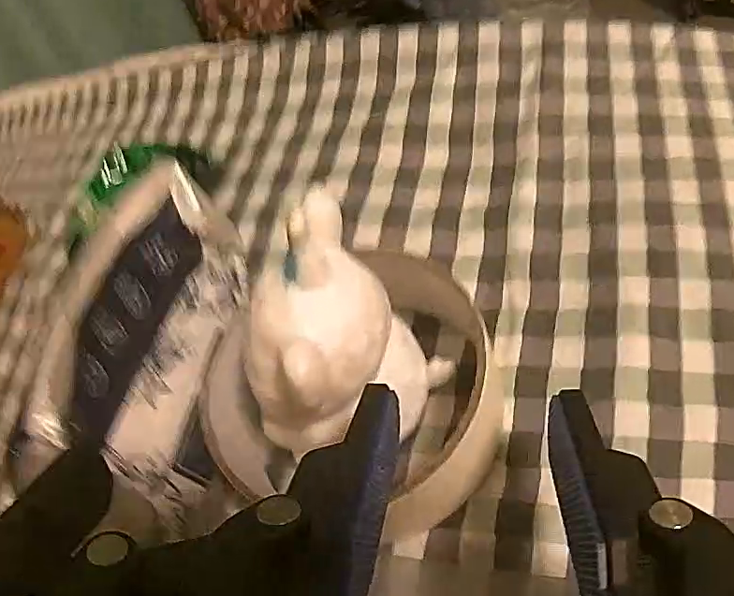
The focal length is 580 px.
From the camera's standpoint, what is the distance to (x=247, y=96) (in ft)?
0.923

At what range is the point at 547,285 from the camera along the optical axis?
0.174 metres

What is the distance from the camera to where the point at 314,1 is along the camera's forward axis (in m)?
1.517

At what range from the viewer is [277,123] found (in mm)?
265

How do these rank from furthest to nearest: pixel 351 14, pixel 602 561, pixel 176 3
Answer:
pixel 351 14, pixel 176 3, pixel 602 561

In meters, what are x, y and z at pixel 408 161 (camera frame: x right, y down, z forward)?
(0.016, -0.054, 0.224)

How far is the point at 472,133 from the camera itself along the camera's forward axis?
0.218 metres

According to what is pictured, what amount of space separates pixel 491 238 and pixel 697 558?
0.142 metres

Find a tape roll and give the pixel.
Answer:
(465,375)

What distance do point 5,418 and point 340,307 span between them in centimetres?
19.3

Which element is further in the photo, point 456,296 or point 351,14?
point 351,14

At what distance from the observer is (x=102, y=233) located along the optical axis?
6.44 inches

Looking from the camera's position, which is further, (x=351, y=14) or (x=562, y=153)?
(x=351, y=14)

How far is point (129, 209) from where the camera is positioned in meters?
0.174

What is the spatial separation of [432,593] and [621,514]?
7.8cm

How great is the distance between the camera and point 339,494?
87 millimetres

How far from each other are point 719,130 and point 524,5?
1.220 meters

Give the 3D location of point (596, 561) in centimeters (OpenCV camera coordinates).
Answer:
(3.0, 3.7, 6.9)
